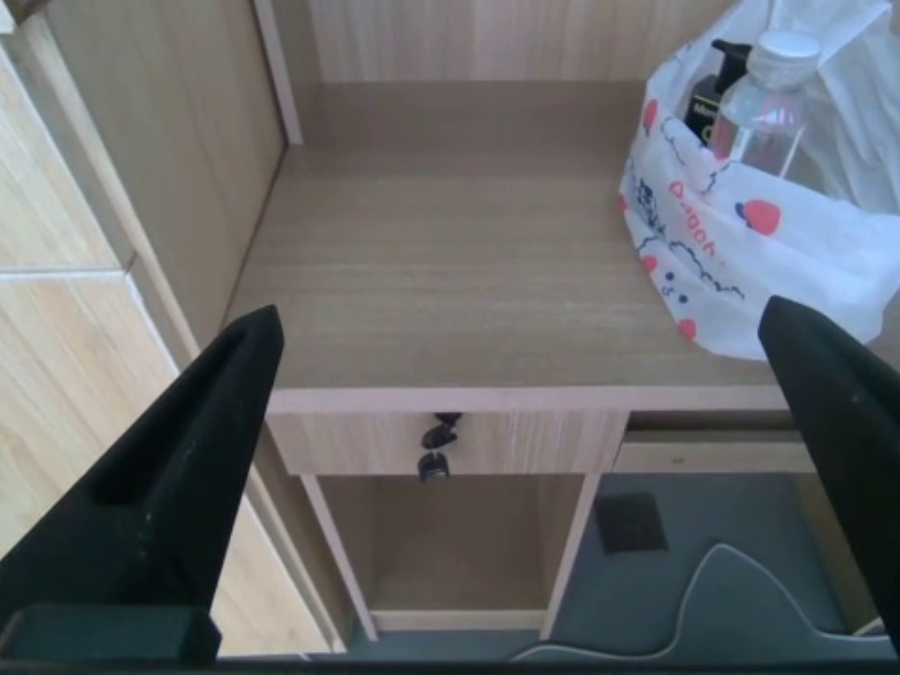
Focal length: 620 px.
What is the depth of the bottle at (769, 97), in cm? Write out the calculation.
True size ≈ 4.7 cm
Edges: (731, 86), (805, 109)
Apparent size = √((805 − 731)² + (109 − 86)²) = 77 px
Depth = focal length × true size ÷ apparent size = 620 × 4.7 ÷ 77 = 37.8 cm
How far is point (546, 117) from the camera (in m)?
0.664
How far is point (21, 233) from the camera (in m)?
0.335
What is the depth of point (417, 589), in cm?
90.2
